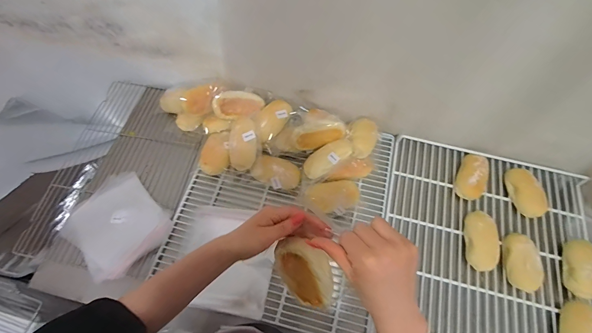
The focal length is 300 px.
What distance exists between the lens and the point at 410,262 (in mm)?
306

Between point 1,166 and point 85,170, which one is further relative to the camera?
point 85,170

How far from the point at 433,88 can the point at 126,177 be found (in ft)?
2.389

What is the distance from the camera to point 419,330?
1.005 feet

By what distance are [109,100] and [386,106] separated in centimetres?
78.4

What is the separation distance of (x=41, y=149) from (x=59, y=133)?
3.17 inches

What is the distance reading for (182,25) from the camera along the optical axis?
71.8cm

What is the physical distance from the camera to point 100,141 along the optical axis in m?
1.051

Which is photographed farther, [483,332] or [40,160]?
[40,160]

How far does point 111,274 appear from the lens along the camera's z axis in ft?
2.083

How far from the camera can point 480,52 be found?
0.542 m

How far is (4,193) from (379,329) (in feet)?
3.635

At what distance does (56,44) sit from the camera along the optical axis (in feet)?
2.848

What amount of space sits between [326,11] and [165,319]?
54.7 centimetres

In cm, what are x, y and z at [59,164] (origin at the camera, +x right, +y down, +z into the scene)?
(-74.3, -0.6, 93.8)

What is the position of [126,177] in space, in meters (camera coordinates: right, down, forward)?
(-0.408, 0.028, 0.719)

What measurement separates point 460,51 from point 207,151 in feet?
1.967

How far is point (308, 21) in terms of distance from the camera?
537 mm

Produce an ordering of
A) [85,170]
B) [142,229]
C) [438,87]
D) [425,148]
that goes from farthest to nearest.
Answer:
[85,170] → [425,148] → [142,229] → [438,87]

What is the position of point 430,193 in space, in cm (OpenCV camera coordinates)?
(34.3, 6.8, 76.3)

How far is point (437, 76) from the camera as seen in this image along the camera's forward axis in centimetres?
60.2

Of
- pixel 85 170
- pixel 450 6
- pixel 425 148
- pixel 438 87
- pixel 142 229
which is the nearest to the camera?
pixel 450 6
